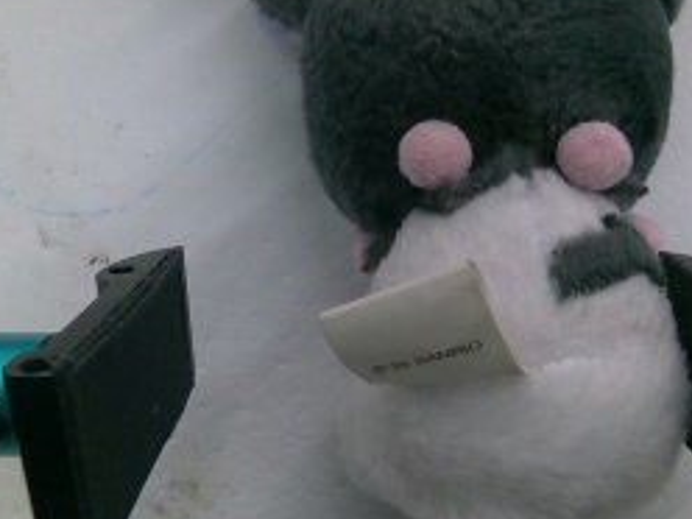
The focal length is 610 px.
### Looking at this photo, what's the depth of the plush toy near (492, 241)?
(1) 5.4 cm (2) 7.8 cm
(2) 7.8 cm

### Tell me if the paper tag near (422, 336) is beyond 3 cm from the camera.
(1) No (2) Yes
(2) Yes

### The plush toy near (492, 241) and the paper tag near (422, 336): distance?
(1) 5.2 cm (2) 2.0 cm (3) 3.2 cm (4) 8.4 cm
(2) 2.0 cm

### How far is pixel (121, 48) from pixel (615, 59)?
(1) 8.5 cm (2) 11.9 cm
(2) 11.9 cm

